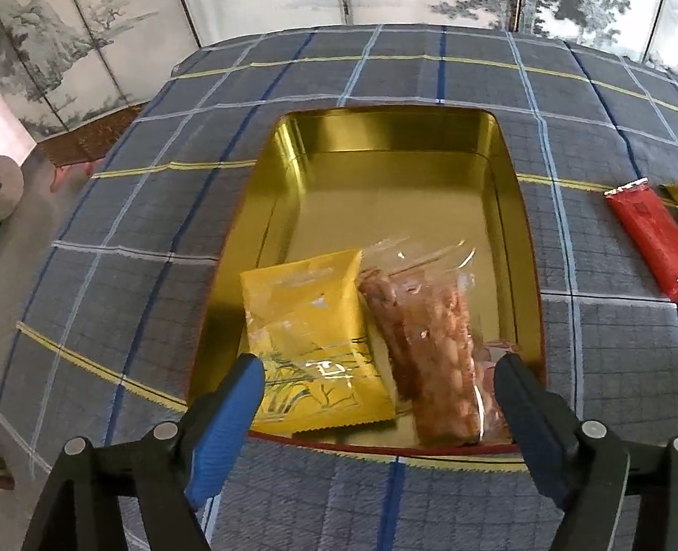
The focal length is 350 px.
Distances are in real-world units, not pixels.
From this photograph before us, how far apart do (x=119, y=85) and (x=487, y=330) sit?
1.58m

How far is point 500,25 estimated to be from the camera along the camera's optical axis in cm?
71.8

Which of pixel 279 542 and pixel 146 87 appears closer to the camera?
pixel 279 542

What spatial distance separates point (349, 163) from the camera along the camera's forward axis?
290mm

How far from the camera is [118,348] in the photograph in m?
0.24

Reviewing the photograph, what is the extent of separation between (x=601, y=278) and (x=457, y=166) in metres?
0.15

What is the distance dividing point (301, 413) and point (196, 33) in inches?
47.51

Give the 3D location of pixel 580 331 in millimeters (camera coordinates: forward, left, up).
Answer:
(186, -154, -38)

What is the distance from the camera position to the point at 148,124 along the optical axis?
411mm

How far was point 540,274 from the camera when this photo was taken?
0.693ft

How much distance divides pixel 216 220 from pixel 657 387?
1.190 ft

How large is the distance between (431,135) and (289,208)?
131 millimetres

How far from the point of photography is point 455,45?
1.285 feet

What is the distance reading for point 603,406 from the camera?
159 millimetres

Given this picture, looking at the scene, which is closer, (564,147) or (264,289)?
(264,289)

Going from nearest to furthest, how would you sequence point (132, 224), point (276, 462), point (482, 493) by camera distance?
point (482, 493)
point (276, 462)
point (132, 224)

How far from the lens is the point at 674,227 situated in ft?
0.62

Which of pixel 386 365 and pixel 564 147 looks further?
pixel 564 147

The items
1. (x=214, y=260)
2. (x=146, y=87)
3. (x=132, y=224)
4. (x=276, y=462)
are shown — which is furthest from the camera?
(x=146, y=87)

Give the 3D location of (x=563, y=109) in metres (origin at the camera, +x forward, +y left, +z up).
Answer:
(0.295, -0.243, 0.184)

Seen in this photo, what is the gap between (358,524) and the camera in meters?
0.16

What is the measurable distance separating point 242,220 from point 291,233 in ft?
0.17

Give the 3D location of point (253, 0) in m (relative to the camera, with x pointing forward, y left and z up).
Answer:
(0.796, 0.288, 0.816)
